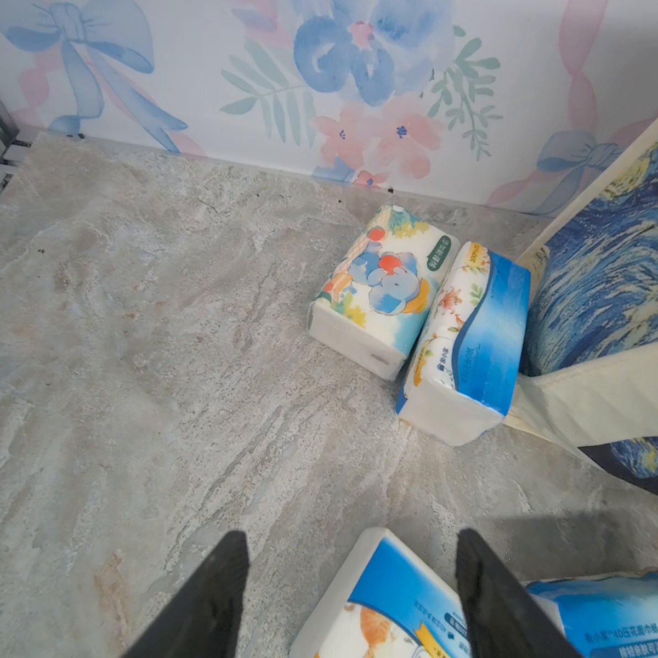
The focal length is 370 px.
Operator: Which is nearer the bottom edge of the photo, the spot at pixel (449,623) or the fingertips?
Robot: the spot at pixel (449,623)
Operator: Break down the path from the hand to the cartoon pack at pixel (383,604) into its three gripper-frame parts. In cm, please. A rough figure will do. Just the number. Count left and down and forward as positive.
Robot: [-2, 13, 6]
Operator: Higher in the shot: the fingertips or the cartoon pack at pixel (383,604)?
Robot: the fingertips
